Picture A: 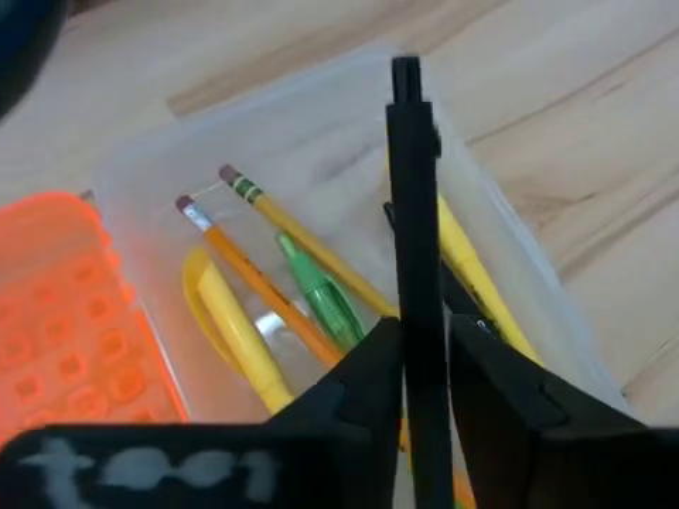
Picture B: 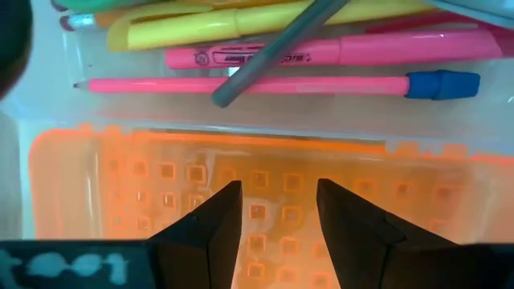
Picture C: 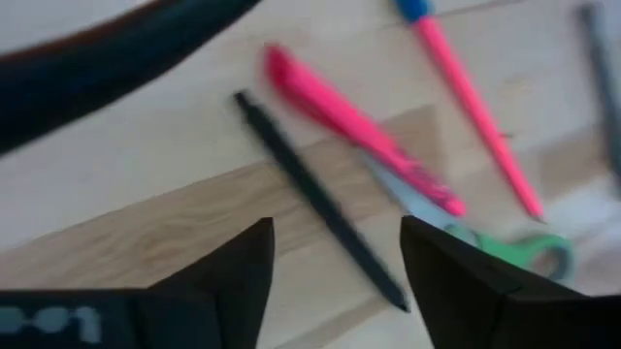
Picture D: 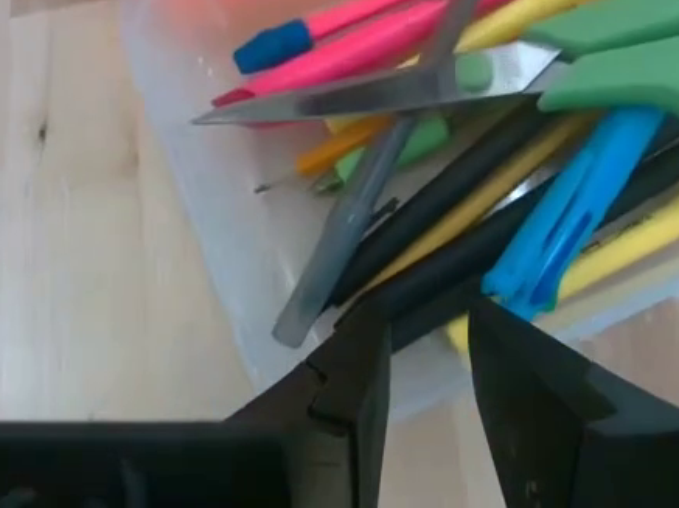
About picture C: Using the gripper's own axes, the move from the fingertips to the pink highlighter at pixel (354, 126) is 0.9 cm right, 2.7 cm up and 5.1 cm forward.
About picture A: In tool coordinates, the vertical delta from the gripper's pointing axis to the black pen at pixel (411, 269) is 2.2 cm up.
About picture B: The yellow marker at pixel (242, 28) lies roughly 6.8 cm from the fingertips.
